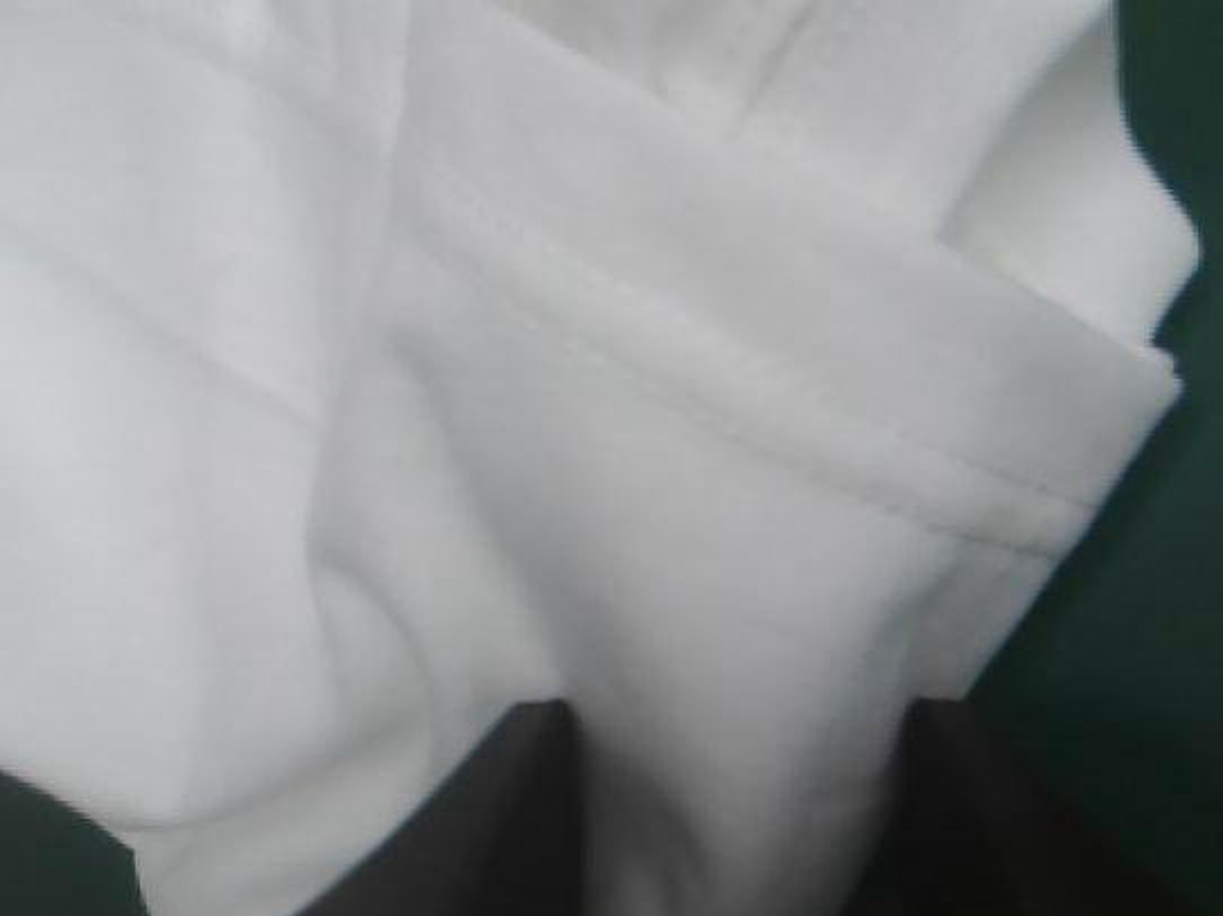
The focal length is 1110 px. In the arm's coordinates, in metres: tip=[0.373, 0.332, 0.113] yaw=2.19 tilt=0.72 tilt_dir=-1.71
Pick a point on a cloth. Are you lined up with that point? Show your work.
Cloth: pixel (635, 362)
Going straight down, the gripper lands at: (731, 782)
Gap right in the picture ≈ -0.004 m
Gap up in the picture ≈ 0.045 m
Picture right, in the arm's axes = (cos(yaw), sin(yaw)) = (cos(2.19), sin(2.19)) = (-0.580, 0.814)
Picture up, in the arm's axes = (-sin(yaw), cos(yaw)) = (-0.814, -0.580)
Move = gap right · picture right + gap up · picture up = -0.004 · (-0.580, 0.814) + 0.045 · (-0.814, -0.580) = (-0.034, -0.029) m
Goal = tip + move = (0.373, 0.332) + (-0.034, -0.029) = (0.339, 0.303) m
Distance to move = √((-0.034)² + (-0.029)²) = 0.045 m
Lined up (within 0.02 m)? 0.045 ≥ 0.02, so no
